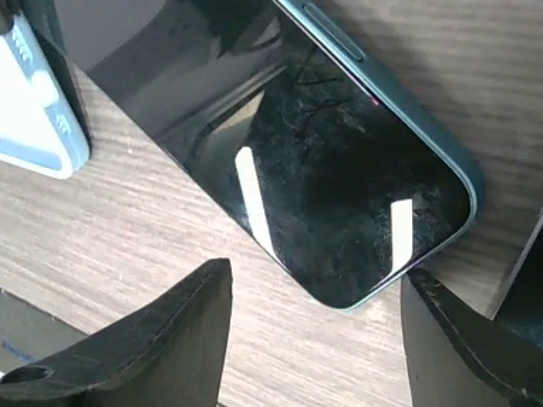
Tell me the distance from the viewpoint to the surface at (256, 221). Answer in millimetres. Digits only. 158
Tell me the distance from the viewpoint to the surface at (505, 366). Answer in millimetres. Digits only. 77
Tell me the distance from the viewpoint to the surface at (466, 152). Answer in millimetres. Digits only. 120
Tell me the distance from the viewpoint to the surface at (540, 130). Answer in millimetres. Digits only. 109
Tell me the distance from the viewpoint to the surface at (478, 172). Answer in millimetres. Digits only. 119
